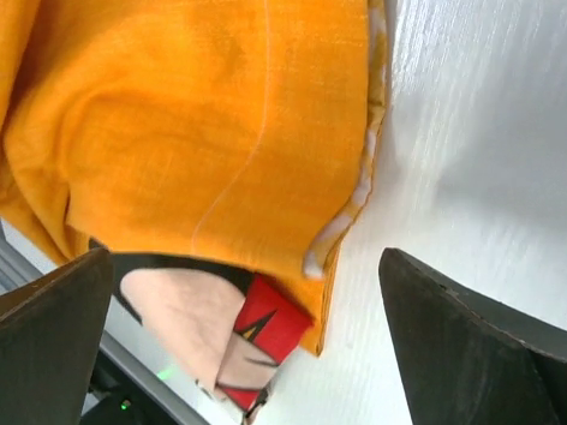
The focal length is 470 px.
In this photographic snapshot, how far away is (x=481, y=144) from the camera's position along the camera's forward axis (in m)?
0.15

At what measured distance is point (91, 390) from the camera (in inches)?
18.10

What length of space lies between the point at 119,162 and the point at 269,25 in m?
0.09

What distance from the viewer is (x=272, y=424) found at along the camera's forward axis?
0.30 metres

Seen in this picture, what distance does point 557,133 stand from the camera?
0.13 metres

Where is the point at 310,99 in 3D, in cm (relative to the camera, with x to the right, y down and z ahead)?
(1.0, -4.2, 17.2)

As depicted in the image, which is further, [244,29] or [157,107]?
[157,107]

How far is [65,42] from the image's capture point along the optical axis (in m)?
0.23

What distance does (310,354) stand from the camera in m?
0.25

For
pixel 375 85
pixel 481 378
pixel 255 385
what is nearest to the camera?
pixel 481 378

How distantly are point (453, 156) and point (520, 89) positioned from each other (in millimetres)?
29

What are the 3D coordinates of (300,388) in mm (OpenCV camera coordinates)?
(9, 97, 266)

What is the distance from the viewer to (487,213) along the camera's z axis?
6.16 inches

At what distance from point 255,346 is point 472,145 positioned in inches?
5.26

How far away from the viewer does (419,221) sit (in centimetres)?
17.3

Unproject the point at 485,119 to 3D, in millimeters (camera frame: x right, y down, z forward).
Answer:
(61, -28, 144)

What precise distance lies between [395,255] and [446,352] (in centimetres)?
4.0

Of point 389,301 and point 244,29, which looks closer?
point 389,301

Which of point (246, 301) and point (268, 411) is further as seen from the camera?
point (268, 411)

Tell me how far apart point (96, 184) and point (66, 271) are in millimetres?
107

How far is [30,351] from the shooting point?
0.09 metres

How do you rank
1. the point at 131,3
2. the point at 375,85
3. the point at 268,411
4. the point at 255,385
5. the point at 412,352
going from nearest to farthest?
the point at 412,352
the point at 375,85
the point at 131,3
the point at 255,385
the point at 268,411

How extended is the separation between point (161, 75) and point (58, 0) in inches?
3.41
